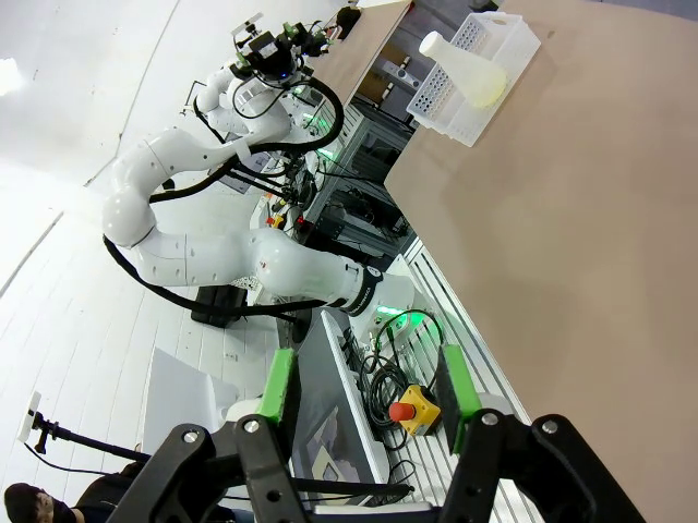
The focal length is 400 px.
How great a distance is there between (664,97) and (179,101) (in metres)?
4.203

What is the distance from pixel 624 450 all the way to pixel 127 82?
4.506 m

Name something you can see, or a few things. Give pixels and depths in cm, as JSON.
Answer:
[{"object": "solutions", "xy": [479, 83], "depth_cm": 64.1}]

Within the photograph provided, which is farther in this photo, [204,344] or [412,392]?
[204,344]

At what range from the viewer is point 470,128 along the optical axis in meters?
0.695

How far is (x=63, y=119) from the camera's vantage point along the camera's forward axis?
324.9 centimetres

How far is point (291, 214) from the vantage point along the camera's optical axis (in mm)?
2082

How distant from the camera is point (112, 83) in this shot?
326.4 centimetres

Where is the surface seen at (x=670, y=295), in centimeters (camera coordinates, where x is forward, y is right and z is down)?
(32.0, 33.8, 2.9)

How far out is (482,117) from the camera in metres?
0.683

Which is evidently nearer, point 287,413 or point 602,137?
point 287,413

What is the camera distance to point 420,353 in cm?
85.2

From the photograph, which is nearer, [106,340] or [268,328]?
[106,340]

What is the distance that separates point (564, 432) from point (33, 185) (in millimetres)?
4033

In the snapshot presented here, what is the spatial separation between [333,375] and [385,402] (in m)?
0.193

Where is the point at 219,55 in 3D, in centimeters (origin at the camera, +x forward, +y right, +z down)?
(346.5, -133.2, -218.1)

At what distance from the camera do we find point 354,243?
7.376 feet

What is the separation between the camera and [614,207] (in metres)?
0.413
